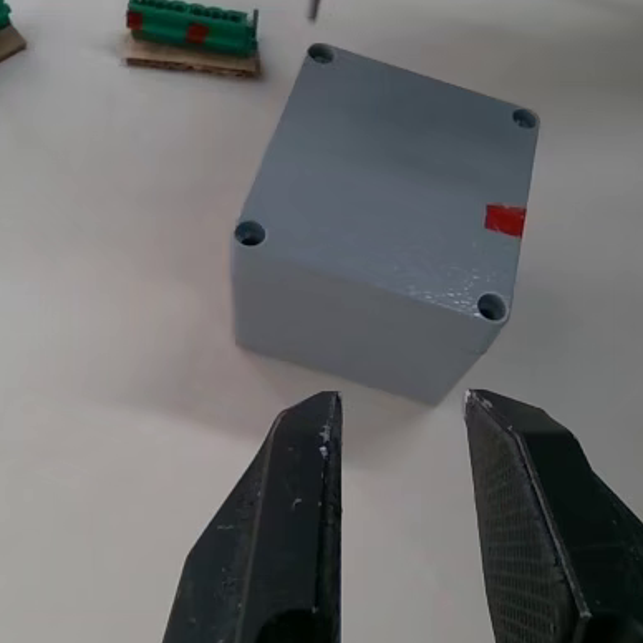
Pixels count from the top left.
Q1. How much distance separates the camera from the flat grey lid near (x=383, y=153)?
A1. approximately 17.9cm

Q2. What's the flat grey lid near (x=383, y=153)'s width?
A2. approximately 6.8cm

